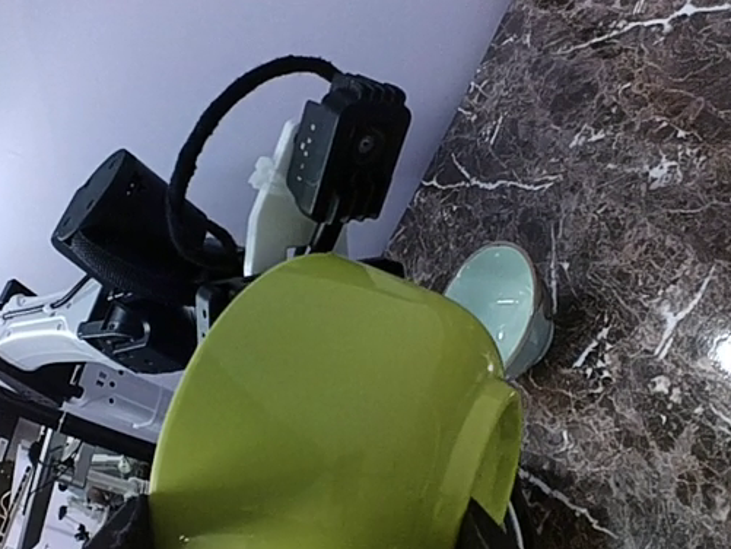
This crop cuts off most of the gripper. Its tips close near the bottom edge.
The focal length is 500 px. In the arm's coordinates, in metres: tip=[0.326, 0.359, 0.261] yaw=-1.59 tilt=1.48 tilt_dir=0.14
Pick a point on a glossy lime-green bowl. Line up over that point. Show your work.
Glossy lime-green bowl: pixel (345, 413)
Going straight down, the gripper lands at: (302, 527)
Error right in the picture ≈ 0.024 m
Error up in the picture ≈ 0.012 m
Picture right, in the arm's axes = (cos(yaw), sin(yaw)) = (cos(-1.59), sin(-1.59)) = (-0.019, -1.000)
Picture up, in the arm's axes = (-sin(yaw), cos(yaw)) = (1.000, -0.019)
Move = error right × picture right + error up × picture up = 0.024 × (-0.019, -1.000) + 0.012 × (1.000, -0.019) = (0.012, -0.024) m
New position = tip + move = (0.326, 0.359) + (0.012, -0.024) = (0.338, 0.335) m
Length of the move = √(0.012² + (-0.024)²) = 0.027 m
Lined up before moving (within 0.02 m)? 0.027 ≥ 0.02, so no
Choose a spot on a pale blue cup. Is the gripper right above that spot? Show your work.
Pale blue cup: pixel (496, 285)
Going straight down, the gripper lands at: (302, 527)
Error right in the picture ≈ -0.049 m (measured parallel to the ground, though from here the point appears right of the landing spot)
Error up in the picture ≈ 0.264 m
Picture right, in the arm's axes = (cos(yaw), sin(yaw)) = (cos(-1.59), sin(-1.59)) = (-0.019, -1.000)
Picture up, in the arm's axes = (-sin(yaw), cos(yaw)) = (1.000, -0.019)
Move = error right × picture right + error up × picture up = -0.049 × (-0.019, -1.000) + 0.264 × (1.000, -0.019) = (0.265, 0.044) m
New position = tip + move = (0.326, 0.359) + (0.265, 0.044) = (0.591, 0.403) m
Length of the move = √(0.265² + 0.044²) = 0.269 m
Lined up (within 0.02 m)? 0.269 ≥ 0.02, so no
